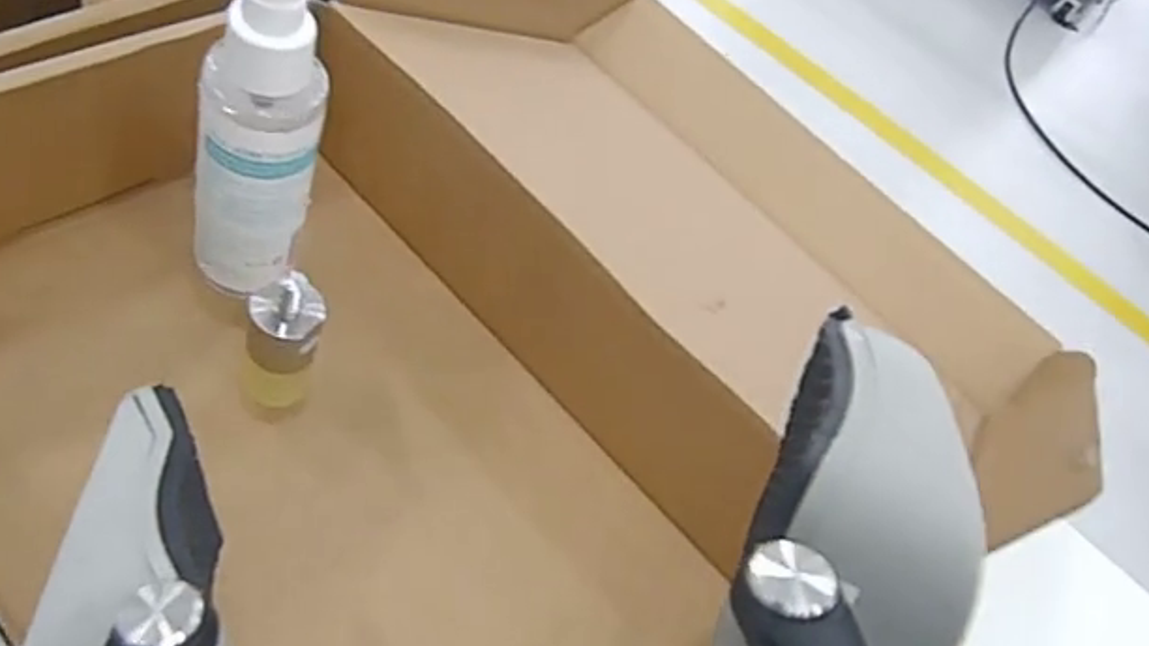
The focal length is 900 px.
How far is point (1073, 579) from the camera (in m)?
0.40
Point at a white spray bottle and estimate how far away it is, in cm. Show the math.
Position in the image: (257, 96)
Opposite edges: (199, 101), (321, 122)
Apparent size = √((321 − 199)² + (122 − 101)²) = 124 px
Physical size ≈ 3.8 cm
Distance = focal length × physical size / apparent size = 900 × 3.8 / 124 = 27.6 cm
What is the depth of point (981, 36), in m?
2.20
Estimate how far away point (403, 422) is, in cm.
34.4
